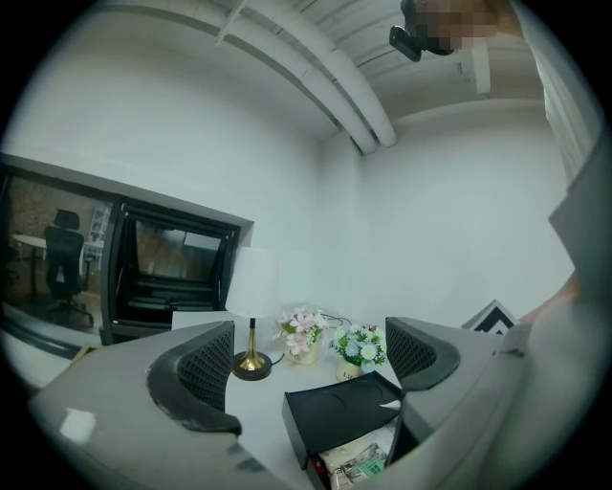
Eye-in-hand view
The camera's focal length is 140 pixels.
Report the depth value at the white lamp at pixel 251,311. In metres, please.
About 0.319 metres.
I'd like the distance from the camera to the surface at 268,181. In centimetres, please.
About 103.0 centimetres.
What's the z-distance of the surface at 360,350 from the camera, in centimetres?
About 32.5 centimetres.
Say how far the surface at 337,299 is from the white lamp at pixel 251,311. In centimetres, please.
About 86.0 centimetres.
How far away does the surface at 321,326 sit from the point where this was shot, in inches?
About 17.3 inches.
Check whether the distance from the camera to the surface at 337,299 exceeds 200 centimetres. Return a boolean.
False
